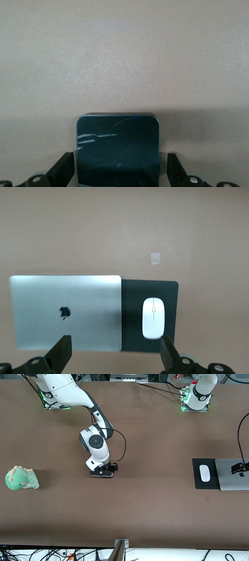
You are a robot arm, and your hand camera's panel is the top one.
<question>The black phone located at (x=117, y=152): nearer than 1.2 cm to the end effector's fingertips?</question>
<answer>no</answer>
